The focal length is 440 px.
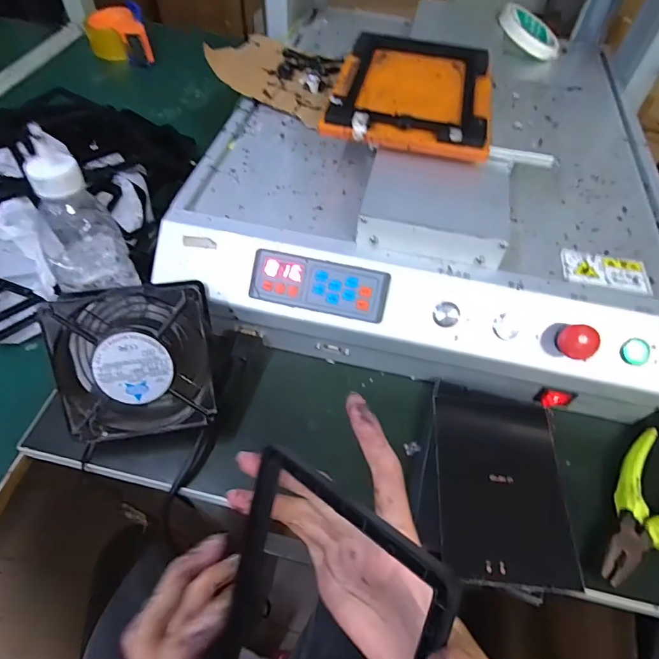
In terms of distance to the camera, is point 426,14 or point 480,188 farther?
point 426,14

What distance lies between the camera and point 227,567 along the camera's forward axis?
0.796 ft

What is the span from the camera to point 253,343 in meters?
0.43

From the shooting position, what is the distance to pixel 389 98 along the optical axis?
0.43 meters

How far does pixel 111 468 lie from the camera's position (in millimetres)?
386

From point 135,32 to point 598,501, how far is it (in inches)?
37.88

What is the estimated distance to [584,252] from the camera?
381 millimetres

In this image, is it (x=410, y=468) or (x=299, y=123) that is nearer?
(x=410, y=468)

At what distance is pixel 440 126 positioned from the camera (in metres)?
0.38

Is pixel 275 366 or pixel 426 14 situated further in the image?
pixel 426 14

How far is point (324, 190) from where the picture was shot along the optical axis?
0.42 meters

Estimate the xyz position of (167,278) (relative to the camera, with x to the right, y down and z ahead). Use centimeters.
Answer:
(-14.0, -4.4, 38.0)

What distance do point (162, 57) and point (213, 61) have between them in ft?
1.36

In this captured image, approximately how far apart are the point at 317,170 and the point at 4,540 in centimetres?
112.4

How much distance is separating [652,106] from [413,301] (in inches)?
67.57

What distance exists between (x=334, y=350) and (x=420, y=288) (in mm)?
111

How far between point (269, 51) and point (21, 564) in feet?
3.86

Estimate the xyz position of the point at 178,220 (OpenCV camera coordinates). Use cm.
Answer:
(-13.2, -9.5, 38.2)

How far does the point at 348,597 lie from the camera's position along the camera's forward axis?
0.23 m

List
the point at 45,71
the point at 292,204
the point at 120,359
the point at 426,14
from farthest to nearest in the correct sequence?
the point at 45,71 > the point at 426,14 > the point at 292,204 > the point at 120,359

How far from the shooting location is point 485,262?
36.0 cm

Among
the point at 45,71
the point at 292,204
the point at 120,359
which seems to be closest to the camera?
the point at 120,359

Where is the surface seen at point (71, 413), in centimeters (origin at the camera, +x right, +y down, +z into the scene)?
(-20.9, 6.8, 35.6)
